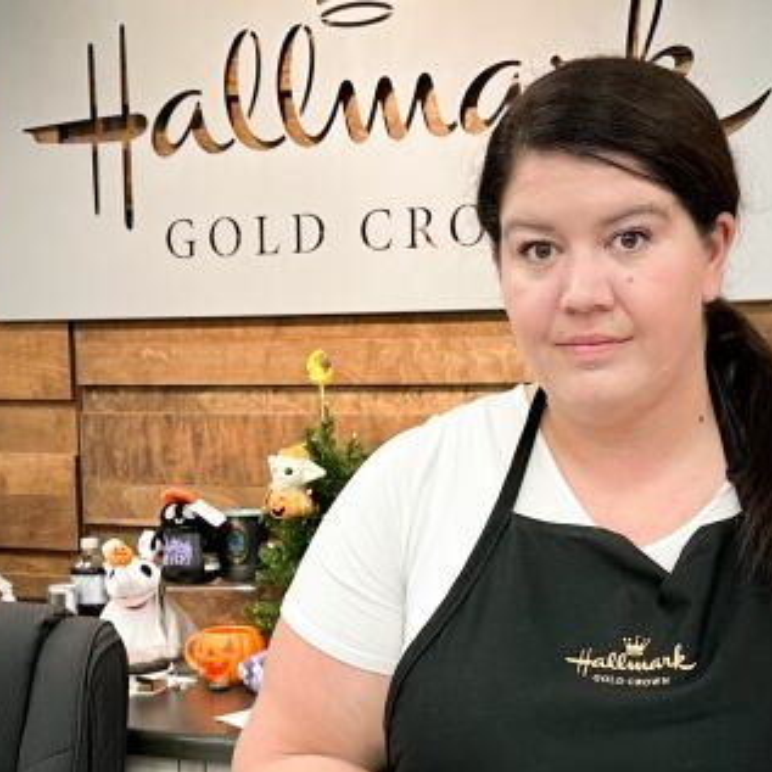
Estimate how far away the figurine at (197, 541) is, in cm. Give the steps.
Edge pixels: (189, 491), (189, 583)
Real size: about 17.5 cm
Size in the image = 583 - 491 = 92 px
Focal length: about 1590 px
Depth = focal length * real size / size in the image = 1590 * 17.5 / 92 = 302.4 cm
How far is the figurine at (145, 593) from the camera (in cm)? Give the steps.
Edge pixels: (112, 538), (164, 668)
Real size: about 25.7 cm
Size in the image = sqrt((164 - 112)^2 + (668 - 538)^2) = 140 px
Depth = focal length * real size / size in the image = 1590 * 25.7 / 140 = 291.9 cm
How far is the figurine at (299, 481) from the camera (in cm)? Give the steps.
Edge pixels: (296, 444), (296, 518)
Real size: about 13.0 cm
Size in the image = 518 - 444 = 74 px
Depth = focal length * real size / size in the image = 1590 * 13.0 / 74 = 279.3 cm
